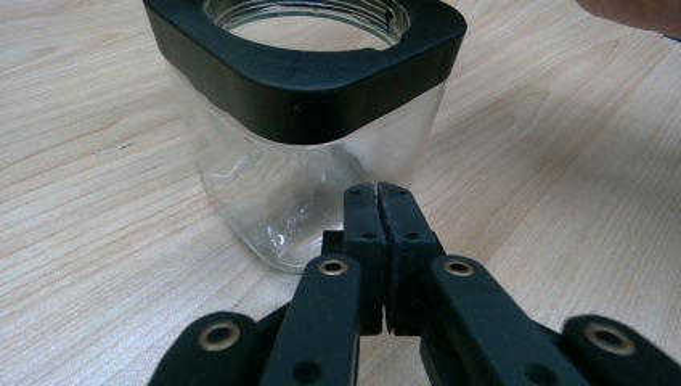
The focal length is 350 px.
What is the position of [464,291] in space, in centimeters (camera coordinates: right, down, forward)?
(2.3, 1.9, 6.5)

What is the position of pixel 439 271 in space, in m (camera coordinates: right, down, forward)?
(0.021, 0.016, 0.073)

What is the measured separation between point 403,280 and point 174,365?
50mm

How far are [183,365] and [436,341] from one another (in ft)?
0.159

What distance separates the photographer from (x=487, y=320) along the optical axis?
0.057m

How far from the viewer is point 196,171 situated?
0.235 m

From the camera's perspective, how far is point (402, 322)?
8.5cm

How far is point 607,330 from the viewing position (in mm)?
56

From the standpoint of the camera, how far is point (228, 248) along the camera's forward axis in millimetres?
195

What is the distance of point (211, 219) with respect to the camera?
206mm

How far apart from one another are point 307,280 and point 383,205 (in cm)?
4.3

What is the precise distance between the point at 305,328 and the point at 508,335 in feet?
0.105

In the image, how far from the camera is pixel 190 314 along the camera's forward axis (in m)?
0.153

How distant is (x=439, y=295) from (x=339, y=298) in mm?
20

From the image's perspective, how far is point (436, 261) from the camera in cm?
7.6

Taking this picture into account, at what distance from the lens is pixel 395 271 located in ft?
0.269

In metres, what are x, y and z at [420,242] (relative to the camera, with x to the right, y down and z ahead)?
(0.018, 0.011, 0.081)
